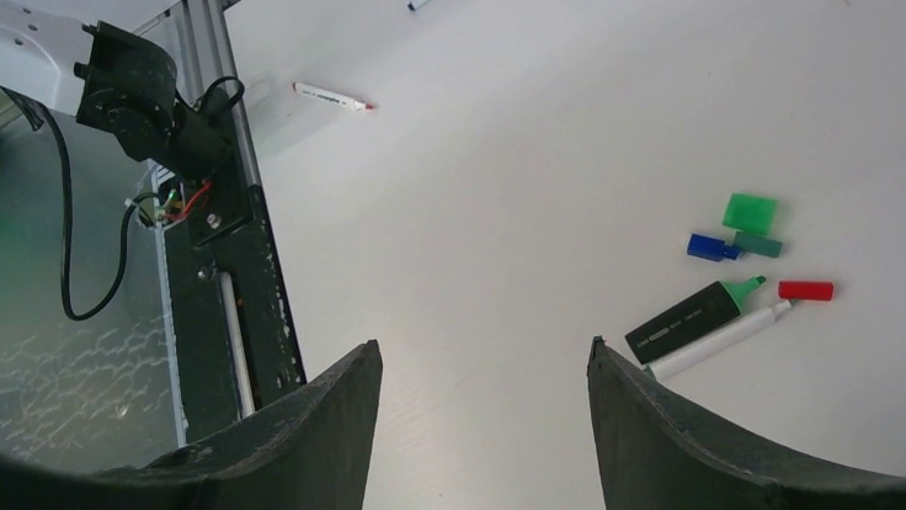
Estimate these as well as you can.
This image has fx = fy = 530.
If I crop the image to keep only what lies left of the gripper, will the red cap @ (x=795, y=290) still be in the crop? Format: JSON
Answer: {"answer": "no"}
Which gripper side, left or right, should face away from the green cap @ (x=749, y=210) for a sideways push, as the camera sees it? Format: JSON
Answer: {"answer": "left"}
